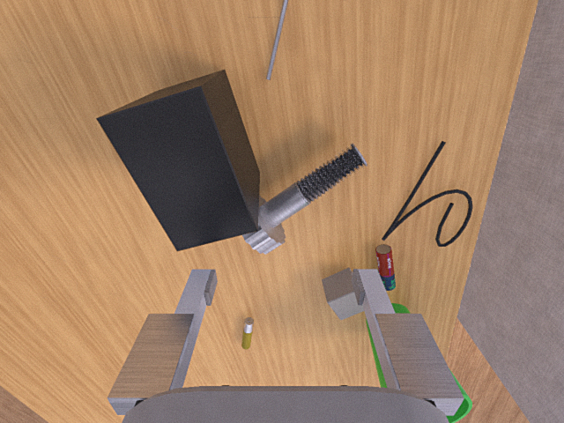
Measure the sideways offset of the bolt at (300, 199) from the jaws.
11 mm to the right
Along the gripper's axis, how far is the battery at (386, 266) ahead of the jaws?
approx. 86 mm
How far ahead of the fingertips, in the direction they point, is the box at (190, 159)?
approx. 11 mm
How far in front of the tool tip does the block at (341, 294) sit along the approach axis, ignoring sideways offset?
approx. 69 mm
